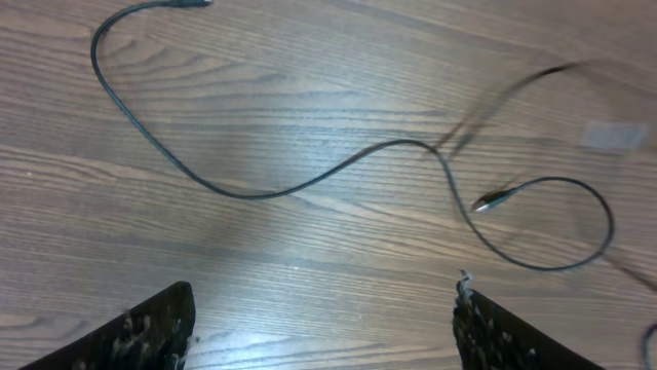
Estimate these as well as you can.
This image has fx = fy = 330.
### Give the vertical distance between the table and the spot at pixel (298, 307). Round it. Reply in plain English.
It's 0cm up.

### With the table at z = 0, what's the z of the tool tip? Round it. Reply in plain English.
I'd estimate 27cm.

